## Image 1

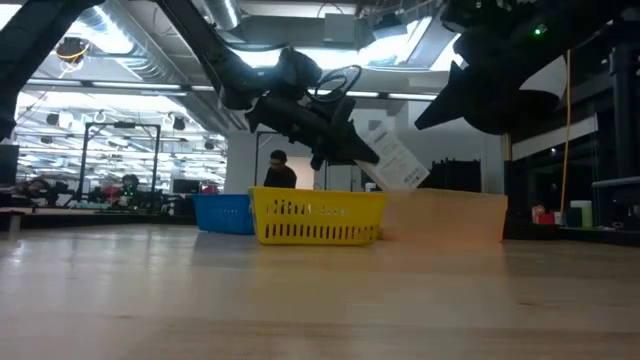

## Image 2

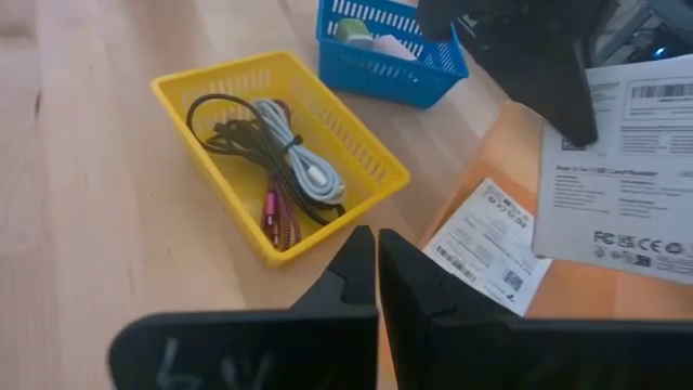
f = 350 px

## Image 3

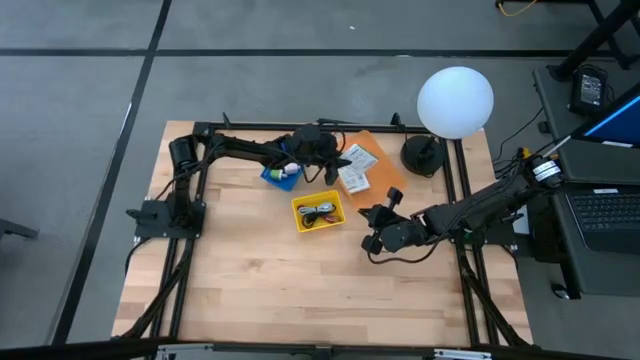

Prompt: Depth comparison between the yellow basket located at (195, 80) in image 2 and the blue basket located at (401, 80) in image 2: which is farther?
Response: The blue basket

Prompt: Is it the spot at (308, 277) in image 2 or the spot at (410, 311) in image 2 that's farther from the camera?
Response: The spot at (308, 277) in image 2

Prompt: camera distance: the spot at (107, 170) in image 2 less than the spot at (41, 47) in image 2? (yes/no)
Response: Yes

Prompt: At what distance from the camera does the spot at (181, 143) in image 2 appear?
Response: 27.2 cm

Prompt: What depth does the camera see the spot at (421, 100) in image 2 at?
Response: 37.1 cm

